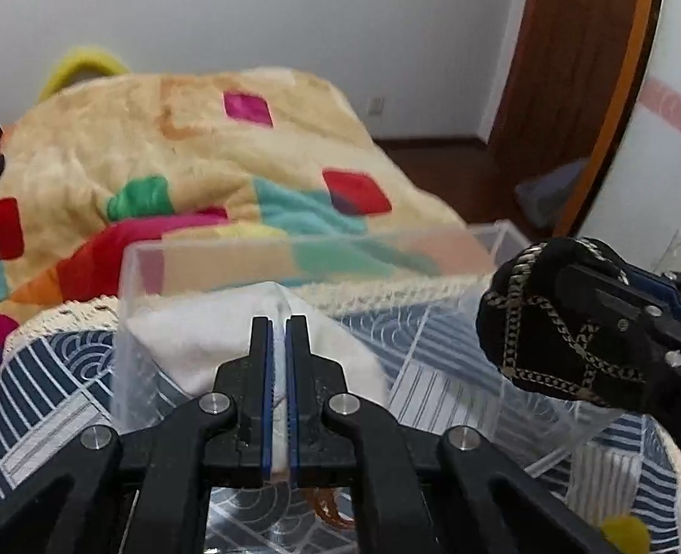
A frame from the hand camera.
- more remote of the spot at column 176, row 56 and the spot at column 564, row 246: The spot at column 176, row 56.
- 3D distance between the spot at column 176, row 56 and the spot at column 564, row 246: 1396 mm.
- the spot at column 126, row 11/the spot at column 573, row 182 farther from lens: The spot at column 573, row 182.
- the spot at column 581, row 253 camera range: 133 mm.
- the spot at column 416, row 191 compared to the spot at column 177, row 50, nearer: The spot at column 416, row 191.
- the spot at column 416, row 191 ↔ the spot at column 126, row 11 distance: 1138 mm.
